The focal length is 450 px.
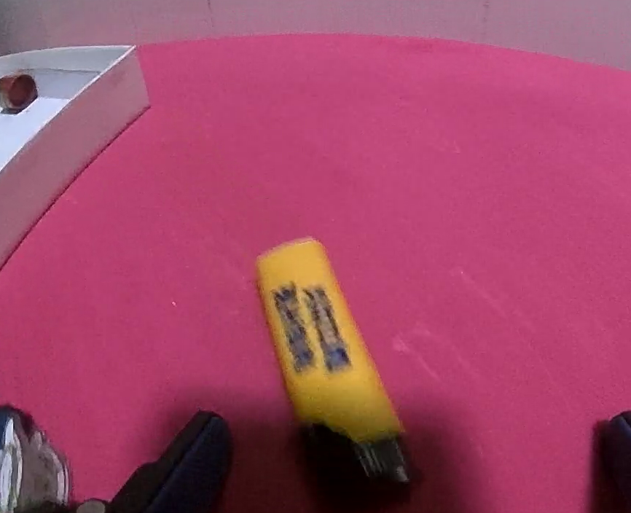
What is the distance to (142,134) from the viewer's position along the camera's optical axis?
0.751 ft

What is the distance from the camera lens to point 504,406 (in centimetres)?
10.6

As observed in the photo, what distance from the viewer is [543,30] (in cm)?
21.7

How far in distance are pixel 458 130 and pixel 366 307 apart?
0.320ft

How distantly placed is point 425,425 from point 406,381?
0.014 metres

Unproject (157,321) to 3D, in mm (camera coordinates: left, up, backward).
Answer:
(55, -21, -147)

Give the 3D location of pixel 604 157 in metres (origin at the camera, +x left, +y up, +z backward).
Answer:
(-0.121, 0.045, -0.160)

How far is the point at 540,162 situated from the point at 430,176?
47mm

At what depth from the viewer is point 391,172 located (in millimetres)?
172

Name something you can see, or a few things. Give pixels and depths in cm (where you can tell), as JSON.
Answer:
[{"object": "white tray", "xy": [22, 185]}, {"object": "pink desk", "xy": [568, 243], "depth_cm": 13.5}, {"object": "yellow lighter", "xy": [326, 349], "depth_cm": 11.3}]

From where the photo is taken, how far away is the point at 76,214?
0.197 meters

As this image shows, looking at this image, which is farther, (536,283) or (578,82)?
(578,82)

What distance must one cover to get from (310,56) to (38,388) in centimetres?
22.3

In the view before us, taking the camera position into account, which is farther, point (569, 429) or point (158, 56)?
point (158, 56)

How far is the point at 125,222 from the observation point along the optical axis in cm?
18.4

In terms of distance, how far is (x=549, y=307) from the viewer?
0.399ft

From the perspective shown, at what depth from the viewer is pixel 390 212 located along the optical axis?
158 mm
